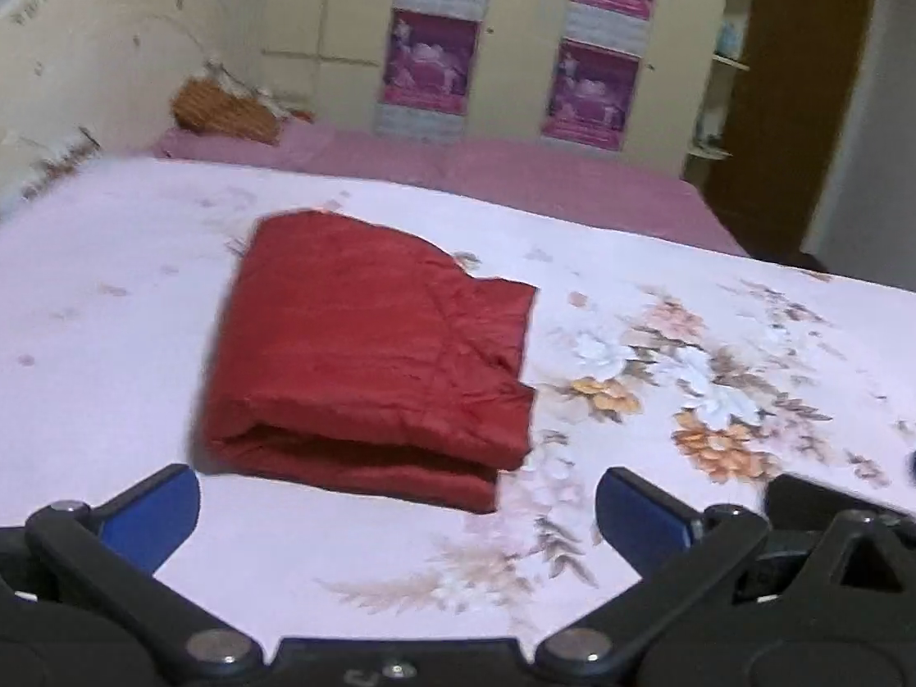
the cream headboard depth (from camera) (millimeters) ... 1220
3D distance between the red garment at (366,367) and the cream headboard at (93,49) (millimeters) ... 1298
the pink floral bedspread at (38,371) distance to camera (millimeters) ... 438
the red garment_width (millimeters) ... 232
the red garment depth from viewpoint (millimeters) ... 396
